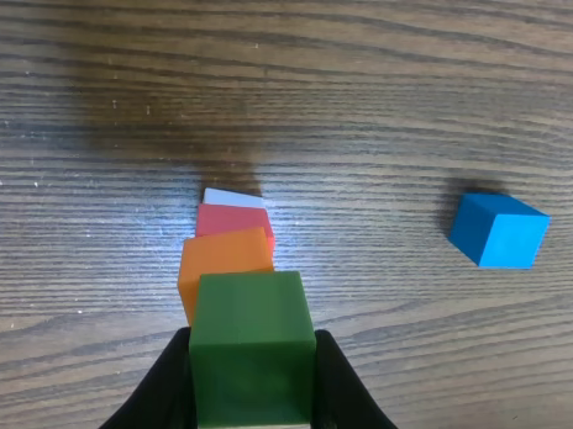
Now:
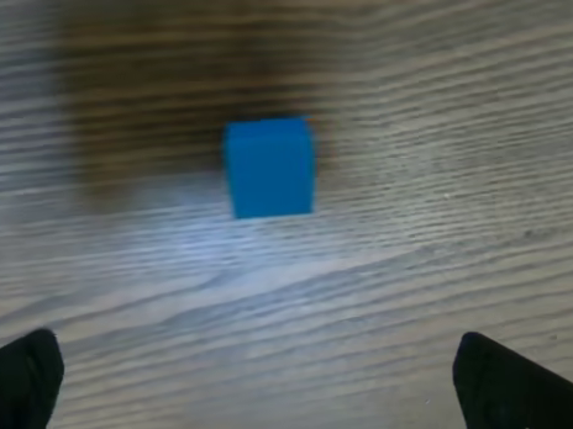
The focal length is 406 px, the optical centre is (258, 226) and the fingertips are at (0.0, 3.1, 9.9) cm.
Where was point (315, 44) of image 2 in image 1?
[539, 148]
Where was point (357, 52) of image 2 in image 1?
[562, 157]
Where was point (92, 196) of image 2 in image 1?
[359, 232]
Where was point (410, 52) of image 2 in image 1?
out of view
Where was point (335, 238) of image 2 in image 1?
[500, 282]
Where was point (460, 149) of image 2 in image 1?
out of view
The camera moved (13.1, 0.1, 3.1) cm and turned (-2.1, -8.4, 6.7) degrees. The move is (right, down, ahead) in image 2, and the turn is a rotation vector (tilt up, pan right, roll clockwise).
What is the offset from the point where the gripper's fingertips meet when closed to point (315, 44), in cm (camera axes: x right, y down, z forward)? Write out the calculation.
Match in image 1: (539, 148)
Lens distortion: small
Without the rotation = (539, 148) rotated by (2.1, 8.4, -6.7) degrees = (627, 81)
Shift in x = 627 - 315 = 312 px
Pixels from centre = 627 - 258 = 369 px
Depth = (focal length * move right - pixels from centre * move ahead) / shift = (406 * 13.1 - 369 * 3.1) / 312 = (5318.6 - 1143.9) / 312 = 4174.7 / 312 = 13.4 cm
Right of the camera = (x - centre x) * depth / focal length = (315 - 258) * 13.4 / 406 = 1.9 cm
Down from the camera = (y - centre y) * depth / focal length = (44 - 226) * 13.4 / 406 = -6.0 cm
Offset = (right, down, depth) - fingertips = (1.9, -6.0, 13.4) - (0.0, 3.1, 9.9) = (1.9, -9.1, 3.5) cm
Would the fingertips close on that exact spot? no
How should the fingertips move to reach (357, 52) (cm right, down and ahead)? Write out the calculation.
Match in image 1: (562, 157)
Lens distortion: small
Without the rotation = (562, 157) rotated by (2.1, 8.4, -6.7) degrees = (657, 87)
Shift in x = 657 - 357 = 300 px
Pixels from centre = 657 - 258 = 399 px
Depth = (focal length * move right - pixels from centre * move ahead) / shift = (406 * 13.1 - 399 * 3.1) / 300 = (5318.6 - 1236.9) / 300 = 4081.7 / 300 = 13.6 cm
Right of the camera = (x - centre x) * depth / focal length = (357 - 258) * 13.6 / 406 = 3.3 cm
Down from the camera = (y - centre y) * depth / focal length = (52 - 226) * 13.6 / 406 = -5.8 cm
Offset = (right, down, depth) - fingertips = (3.3, -5.8, 13.6) - (0.0, 3.1, 9.9) = (3.3, -8.9, 3.7) cm
Would the fingertips close on that exact spot? no
